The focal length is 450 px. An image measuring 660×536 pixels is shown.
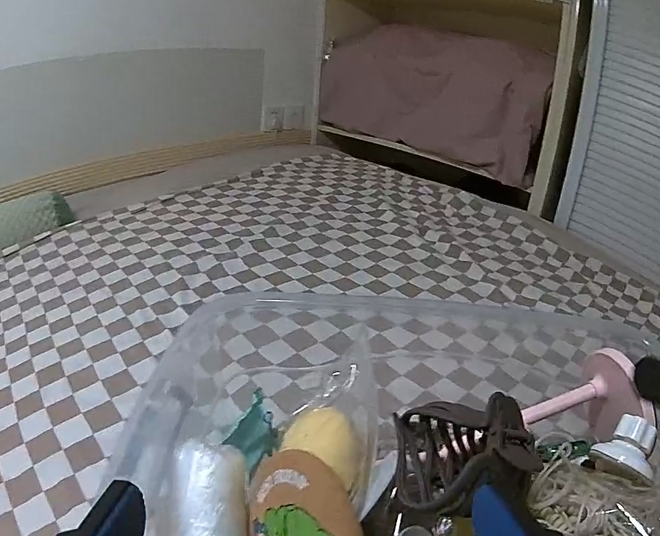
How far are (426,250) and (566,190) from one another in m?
0.47

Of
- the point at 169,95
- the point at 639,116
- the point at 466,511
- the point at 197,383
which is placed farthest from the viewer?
the point at 169,95

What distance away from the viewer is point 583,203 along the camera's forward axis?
39.35 inches

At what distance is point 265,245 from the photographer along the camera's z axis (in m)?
0.85

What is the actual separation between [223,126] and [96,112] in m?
0.41

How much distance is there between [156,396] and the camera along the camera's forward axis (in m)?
0.22

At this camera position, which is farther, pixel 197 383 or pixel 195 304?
pixel 195 304

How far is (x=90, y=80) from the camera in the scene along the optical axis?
94.0cm

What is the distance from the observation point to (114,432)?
41.6 cm

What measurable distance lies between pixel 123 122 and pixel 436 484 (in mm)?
1169

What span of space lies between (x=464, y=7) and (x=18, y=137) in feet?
4.43

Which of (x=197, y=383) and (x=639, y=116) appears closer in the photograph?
(x=197, y=383)

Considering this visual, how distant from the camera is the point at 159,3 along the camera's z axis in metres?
0.98

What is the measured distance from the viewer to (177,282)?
0.70m

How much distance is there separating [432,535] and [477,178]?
3.946ft

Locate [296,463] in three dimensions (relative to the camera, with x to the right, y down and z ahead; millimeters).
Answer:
(-14, 81, 172)

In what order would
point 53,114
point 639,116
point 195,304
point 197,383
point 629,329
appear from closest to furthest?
point 197,383 → point 629,329 → point 195,304 → point 639,116 → point 53,114

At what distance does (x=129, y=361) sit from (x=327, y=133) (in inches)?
48.25

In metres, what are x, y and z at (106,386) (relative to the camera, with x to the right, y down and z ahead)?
(-0.270, 0.134, 0.477)

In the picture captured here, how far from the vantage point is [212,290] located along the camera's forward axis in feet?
2.26

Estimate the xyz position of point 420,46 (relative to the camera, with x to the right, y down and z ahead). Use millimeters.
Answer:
(275, -686, 1223)

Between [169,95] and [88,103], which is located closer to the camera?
[88,103]

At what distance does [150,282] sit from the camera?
0.70 m
